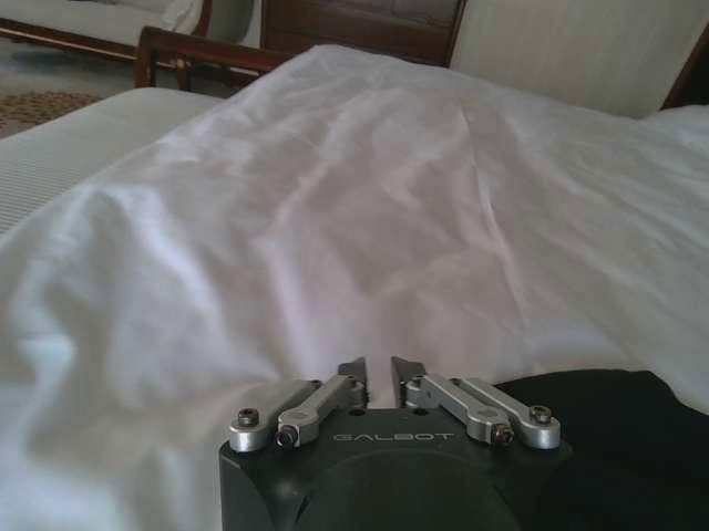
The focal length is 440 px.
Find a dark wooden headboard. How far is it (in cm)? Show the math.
Pixel: (412, 30)
Edge pixels: (261, 33), (456, 33)
Apparent size = 456 − 261 = 195 px
Real size ≈ 114.7 cm
Depth = focal length × real size ÷ apparent size = 440 × 114.7 ÷ 195 = 258.8 cm
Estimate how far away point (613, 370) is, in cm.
28.3
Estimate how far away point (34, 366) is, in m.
0.224
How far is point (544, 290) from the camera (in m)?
0.352
